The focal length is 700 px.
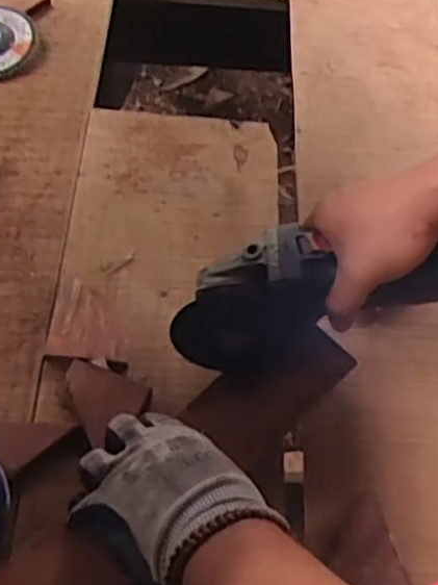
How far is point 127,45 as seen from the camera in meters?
0.99

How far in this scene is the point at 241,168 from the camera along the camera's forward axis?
0.67 meters

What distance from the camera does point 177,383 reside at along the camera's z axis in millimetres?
540

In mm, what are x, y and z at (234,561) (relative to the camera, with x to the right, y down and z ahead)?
(7, 115, 294)

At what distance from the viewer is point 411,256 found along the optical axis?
44.5 cm

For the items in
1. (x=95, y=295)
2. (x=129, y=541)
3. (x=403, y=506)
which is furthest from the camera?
(x=95, y=295)

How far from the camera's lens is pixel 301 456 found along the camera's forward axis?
501 mm

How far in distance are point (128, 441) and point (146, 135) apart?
356mm

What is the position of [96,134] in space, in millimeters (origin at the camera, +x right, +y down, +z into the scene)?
(-119, -153, 688)

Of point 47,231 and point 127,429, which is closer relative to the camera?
point 127,429

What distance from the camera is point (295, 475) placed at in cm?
49.4

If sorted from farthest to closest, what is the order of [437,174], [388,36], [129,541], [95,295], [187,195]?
1. [388,36]
2. [187,195]
3. [95,295]
4. [437,174]
5. [129,541]

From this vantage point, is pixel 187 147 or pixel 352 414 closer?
pixel 352 414

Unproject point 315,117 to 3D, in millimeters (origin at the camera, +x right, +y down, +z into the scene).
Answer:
(97, -176, 699)

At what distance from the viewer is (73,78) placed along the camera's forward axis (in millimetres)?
733

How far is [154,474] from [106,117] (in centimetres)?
42.2

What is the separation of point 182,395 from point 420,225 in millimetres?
220

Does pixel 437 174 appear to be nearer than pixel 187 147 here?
Yes

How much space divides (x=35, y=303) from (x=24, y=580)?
223mm

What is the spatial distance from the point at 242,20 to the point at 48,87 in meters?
0.29

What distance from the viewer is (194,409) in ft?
1.66

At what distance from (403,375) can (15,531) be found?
30.9cm

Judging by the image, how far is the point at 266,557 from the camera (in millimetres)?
289
